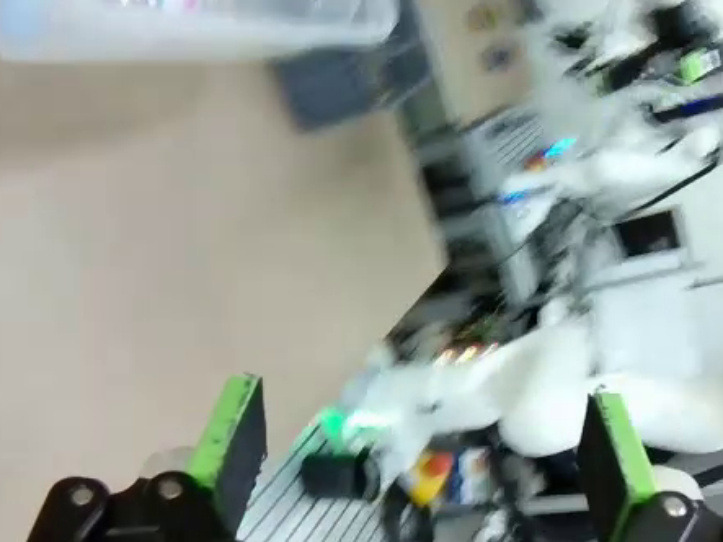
> What distance separates the spot at 400,164 from the camera? No need to be exact.
3 feet
> i need the depth for the spot at 578,281
No need to be exact.
7 feet
> Which of the two, the spot at 506,232 or the spot at 369,381, is further from the camera?
The spot at 506,232
> Give the depth of the spot at 604,340 relative to the camera. No need to be exact.
6 feet
> What's the camera's distance to the spot at 558,284? No need to be exact.
7 feet
> What's the range from the camera to the spot at 462,149? No need to be exact.
6 feet
> In the actual world, the spot at 400,164 is how far from the spot at 604,340? No need to be exact.
4 feet
